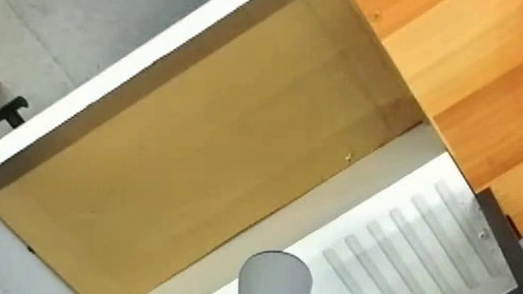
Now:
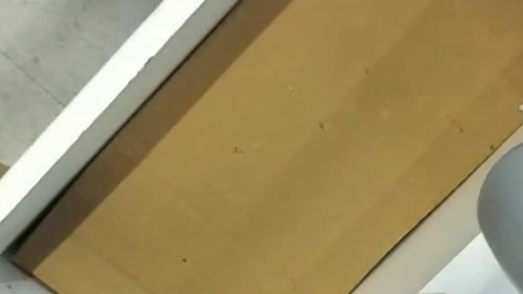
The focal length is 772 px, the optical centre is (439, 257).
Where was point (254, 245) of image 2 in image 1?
[144, 211]
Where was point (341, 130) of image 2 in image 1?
[218, 149]
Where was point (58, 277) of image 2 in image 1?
[2, 206]
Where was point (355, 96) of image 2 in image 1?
[231, 129]
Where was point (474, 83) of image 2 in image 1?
[314, 137]
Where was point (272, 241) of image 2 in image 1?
[157, 211]
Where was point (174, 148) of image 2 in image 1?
[99, 137]
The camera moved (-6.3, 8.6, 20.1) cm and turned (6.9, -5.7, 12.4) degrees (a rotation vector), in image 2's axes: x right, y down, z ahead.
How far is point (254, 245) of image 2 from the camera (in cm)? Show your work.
In image 1: (144, 211)
Lens distortion: small
With the camera's turn undone = (144, 211) rotated by (-6.9, 5.7, -12.4) degrees = (234, 358)
Parallax in y = 358 − 245 = 113 px
Pixels from centre = 358 − 257 = 101 px
Depth = (focal length × move down − pixels from centre × move ahead) / parallax = (772 × 8.6 − 101 × 20.1) / 113 = (6639.2 − 2030.1) / 113 = 4609.1 / 113 = 40.8 cm
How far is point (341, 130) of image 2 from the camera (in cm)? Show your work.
In image 1: (218, 149)
Lens distortion: small
With the camera's turn undone = (218, 149) rotated by (-6.9, 5.7, -12.4) degrees = (292, 284)
Parallax in y = 284 − 130 = 154 px
Pixels from centre = 284 − 257 = 27 px
Depth = (focal length × move down − pixels from centre × move ahead) / parallax = (772 × 8.6 − 27 × 20.1) / 154 = (6639.2 − 542.7) / 154 = 6096.5 / 154 = 39.6 cm
